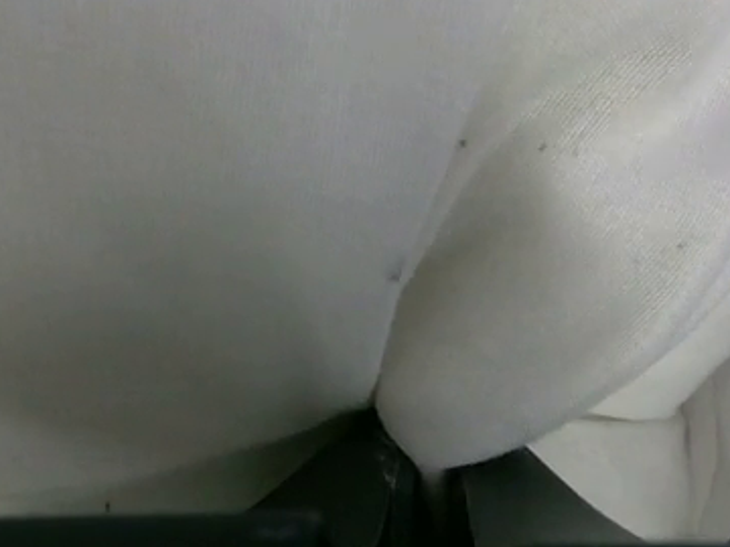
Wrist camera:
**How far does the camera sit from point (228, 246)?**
0.121 m

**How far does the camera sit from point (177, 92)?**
0.112 m

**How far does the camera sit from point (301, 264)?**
0.122 m

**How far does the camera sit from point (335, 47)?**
0.111 m

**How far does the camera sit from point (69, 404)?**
0.127 m

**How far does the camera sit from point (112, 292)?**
0.122 m

